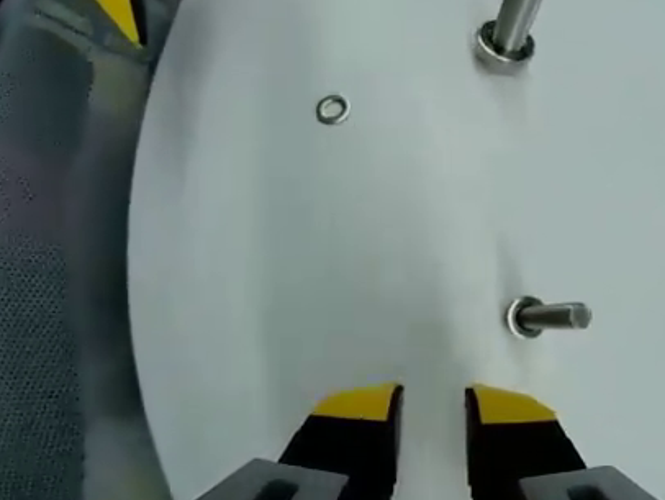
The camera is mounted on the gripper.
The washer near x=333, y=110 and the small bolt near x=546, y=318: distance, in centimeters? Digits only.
14.8
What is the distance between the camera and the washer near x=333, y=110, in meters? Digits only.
0.181
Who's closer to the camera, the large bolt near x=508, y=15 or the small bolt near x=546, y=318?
small bolt
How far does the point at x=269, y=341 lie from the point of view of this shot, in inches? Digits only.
6.4
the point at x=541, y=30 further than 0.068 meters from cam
Yes.
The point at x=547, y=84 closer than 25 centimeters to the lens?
Yes.
